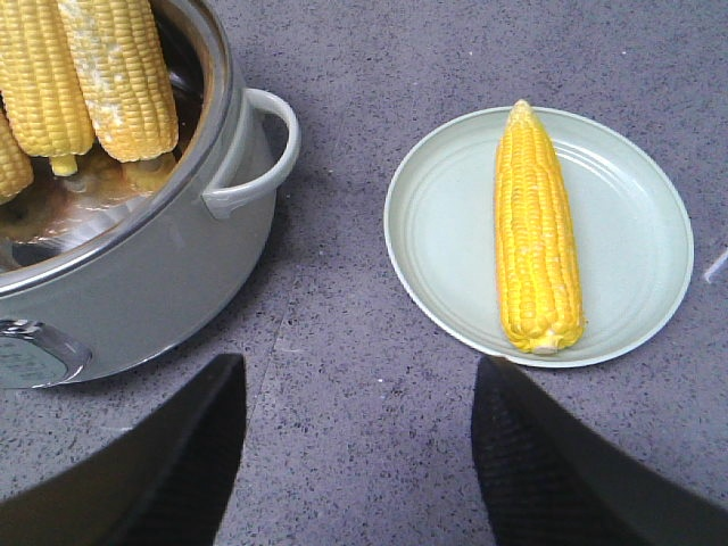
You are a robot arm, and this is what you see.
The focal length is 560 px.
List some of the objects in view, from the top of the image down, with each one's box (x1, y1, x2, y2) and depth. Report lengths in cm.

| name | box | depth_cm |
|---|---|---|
| yellow corn cob | [58, 0, 177, 162] | 31.6 |
| yellow corn cob | [0, 0, 94, 175] | 32.9 |
| gray metal pot | [0, 0, 300, 388] | 27.9 |
| yellow corn cob | [495, 100, 584, 354] | 32.4 |
| light green plate | [384, 107, 694, 367] | 38.1 |
| yellow corn cob | [0, 110, 33, 204] | 34.0 |

